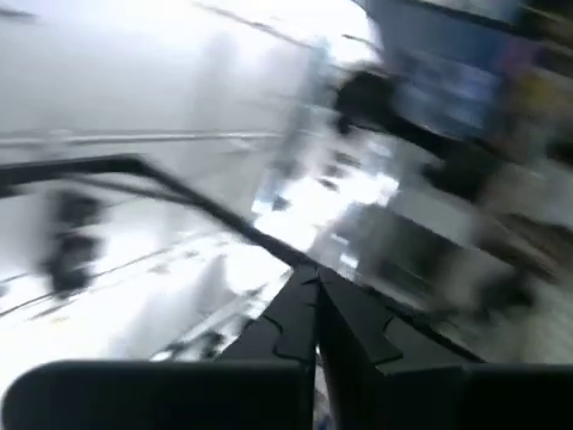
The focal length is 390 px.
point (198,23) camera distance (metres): 2.46
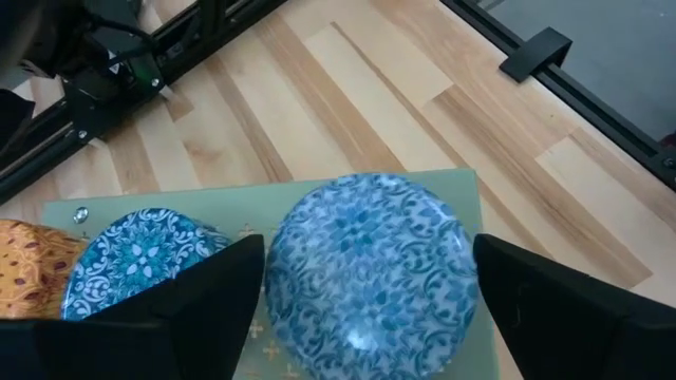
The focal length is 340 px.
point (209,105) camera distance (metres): 0.42
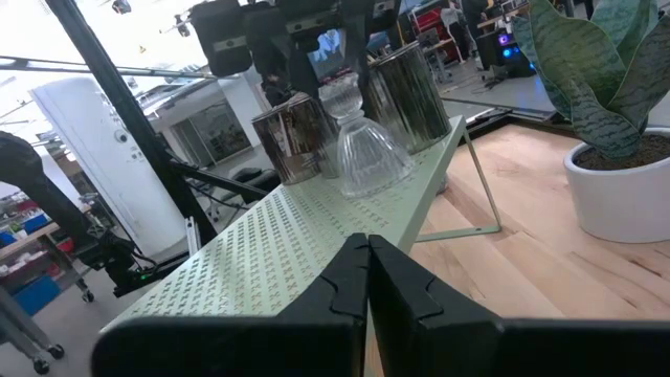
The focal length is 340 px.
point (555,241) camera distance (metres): 0.36
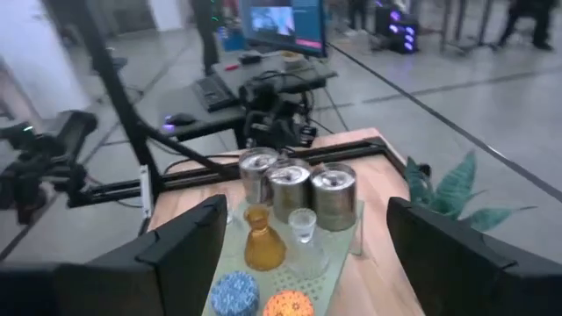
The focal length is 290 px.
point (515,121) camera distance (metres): 2.62
